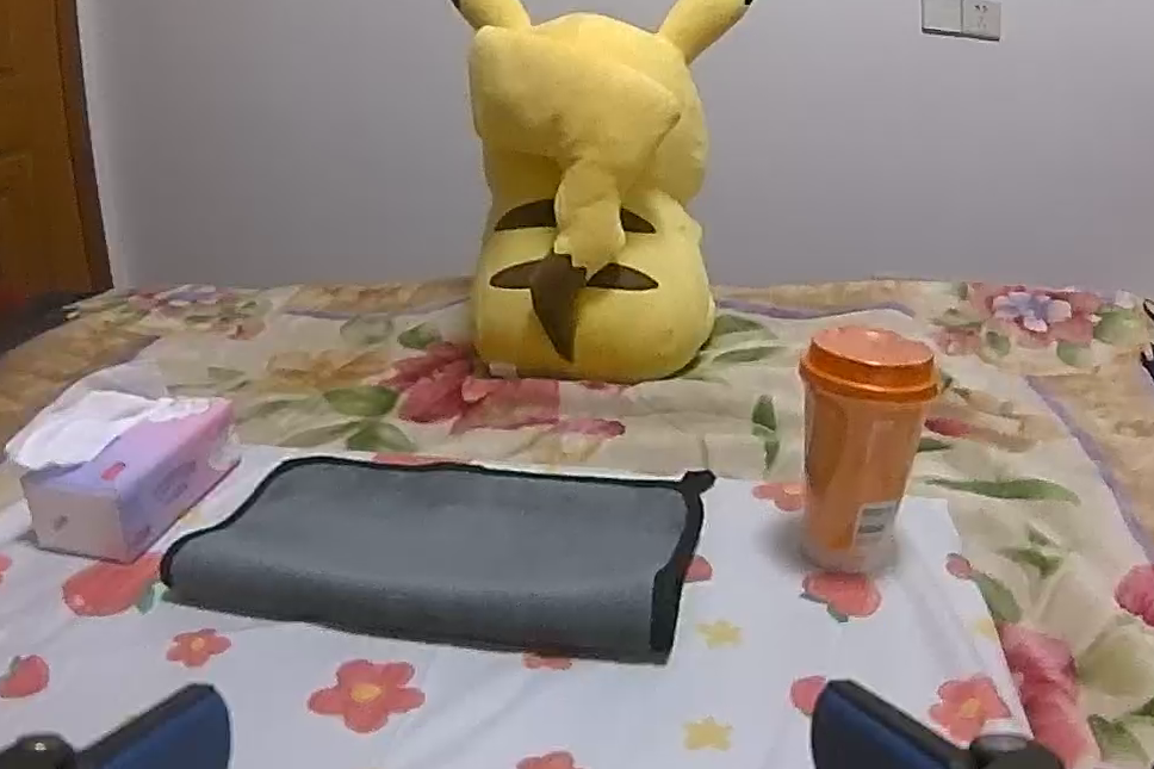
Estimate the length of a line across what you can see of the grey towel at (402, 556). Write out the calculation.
Actual size ≈ 31.1 cm
Edges: (169, 548), (687, 567)
Size in the image = √((687 − 169)² + (567 − 548)²) = 518 px
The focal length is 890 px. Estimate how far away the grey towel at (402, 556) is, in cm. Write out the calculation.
Depth = focal length × actual size ÷ size in the image = 890 × 31.1 ÷ 518 = 53.4 cm
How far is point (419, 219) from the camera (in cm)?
189.4
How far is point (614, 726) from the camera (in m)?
0.409
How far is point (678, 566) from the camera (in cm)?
50.5
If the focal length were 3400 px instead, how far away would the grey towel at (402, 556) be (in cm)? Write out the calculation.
Depth = focal length × actual size ÷ size in the image = 3400 × 31.1 ÷ 518 = 204.1 cm
